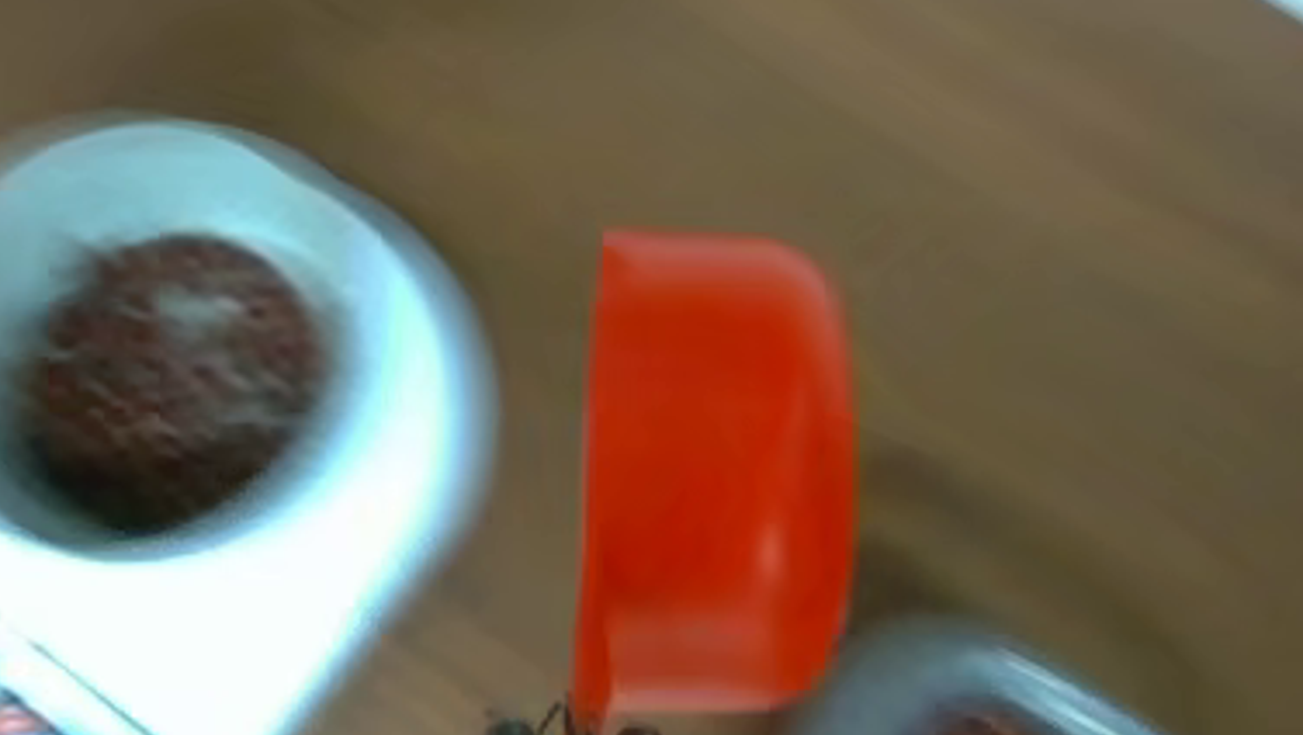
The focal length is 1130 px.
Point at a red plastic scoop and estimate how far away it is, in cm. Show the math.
Pixel: (722, 462)
Edge pixels: (587, 475), (850, 487)
Apparent span = √((850 − 587)² + (487 − 475)²) = 263 px
Actual span ≈ 2.3 cm
Distance from the camera = focal length × actual span ÷ apparent span = 1130 × 2.3 ÷ 263 = 9.9 cm
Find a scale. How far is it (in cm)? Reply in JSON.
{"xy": [53, 681], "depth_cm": 32.8}
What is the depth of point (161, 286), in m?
0.34
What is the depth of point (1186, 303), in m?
0.42
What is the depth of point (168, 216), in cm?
33.6
